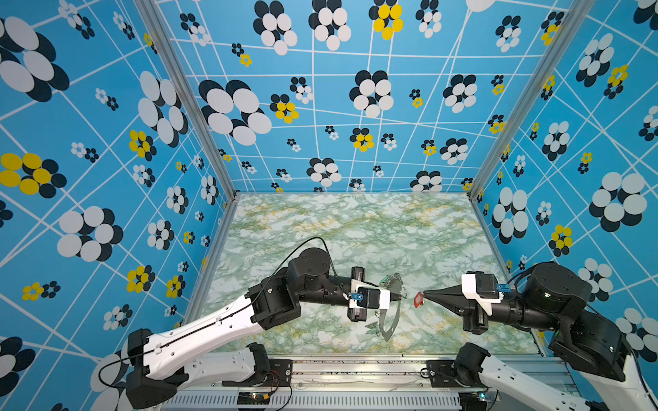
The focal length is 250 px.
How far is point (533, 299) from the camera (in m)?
0.392
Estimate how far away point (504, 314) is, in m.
0.425
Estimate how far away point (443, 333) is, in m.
0.824
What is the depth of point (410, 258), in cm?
100.0
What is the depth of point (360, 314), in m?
0.466
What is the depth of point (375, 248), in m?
1.033
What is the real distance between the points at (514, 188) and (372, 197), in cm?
56.8
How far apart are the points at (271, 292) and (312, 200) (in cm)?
77.5
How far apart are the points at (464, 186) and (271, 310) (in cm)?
111.9
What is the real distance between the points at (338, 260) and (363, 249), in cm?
11.3
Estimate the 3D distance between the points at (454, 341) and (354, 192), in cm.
74.1
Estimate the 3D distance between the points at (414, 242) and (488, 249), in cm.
29.4
